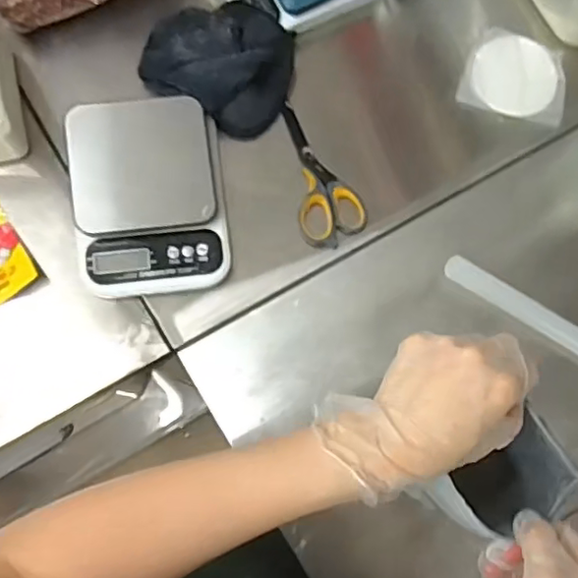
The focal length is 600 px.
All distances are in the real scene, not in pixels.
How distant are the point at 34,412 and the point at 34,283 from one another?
13.6 centimetres

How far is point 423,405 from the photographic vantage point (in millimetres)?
341

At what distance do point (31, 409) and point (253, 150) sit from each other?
1.184 feet

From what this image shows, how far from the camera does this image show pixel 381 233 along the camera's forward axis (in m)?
0.648

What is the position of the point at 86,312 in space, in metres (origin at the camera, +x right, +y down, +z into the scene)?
(-0.201, 0.029, 0.649)

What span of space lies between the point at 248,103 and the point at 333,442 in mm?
441

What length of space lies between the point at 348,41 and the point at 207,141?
88.5 cm

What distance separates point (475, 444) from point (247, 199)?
0.408m

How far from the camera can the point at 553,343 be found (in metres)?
0.630

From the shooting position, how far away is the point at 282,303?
642 mm

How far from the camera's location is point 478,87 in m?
0.689

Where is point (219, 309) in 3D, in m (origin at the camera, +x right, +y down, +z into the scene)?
(-0.067, 0.026, 0.643)

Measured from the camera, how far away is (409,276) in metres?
0.640

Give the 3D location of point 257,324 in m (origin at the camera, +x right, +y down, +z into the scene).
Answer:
(-0.029, 0.042, 0.641)

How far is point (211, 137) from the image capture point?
2.202 ft

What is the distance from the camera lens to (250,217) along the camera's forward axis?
668mm

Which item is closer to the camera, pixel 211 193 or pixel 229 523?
pixel 229 523

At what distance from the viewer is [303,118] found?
1.484 meters

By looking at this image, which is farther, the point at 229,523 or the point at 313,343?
the point at 313,343

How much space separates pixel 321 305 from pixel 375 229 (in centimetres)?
10.6
